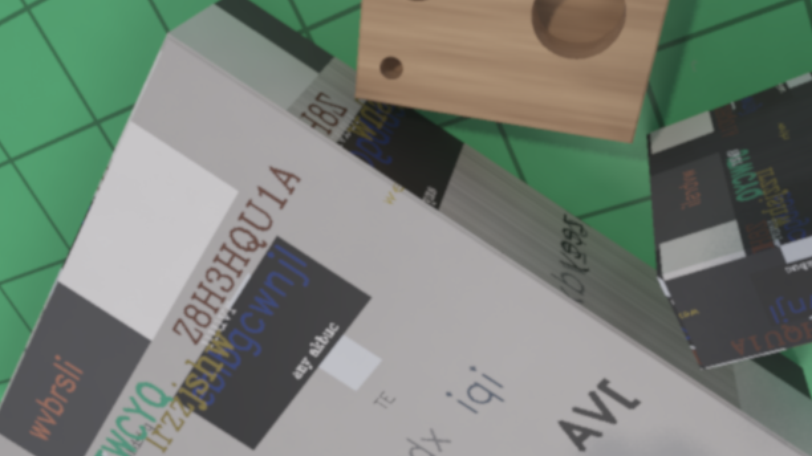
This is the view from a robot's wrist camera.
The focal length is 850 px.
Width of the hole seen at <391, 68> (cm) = 0.6
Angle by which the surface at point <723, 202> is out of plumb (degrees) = 0
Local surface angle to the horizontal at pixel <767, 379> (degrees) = 90
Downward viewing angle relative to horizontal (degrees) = 58
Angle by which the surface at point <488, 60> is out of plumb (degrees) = 90
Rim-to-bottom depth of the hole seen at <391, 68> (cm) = 0.6
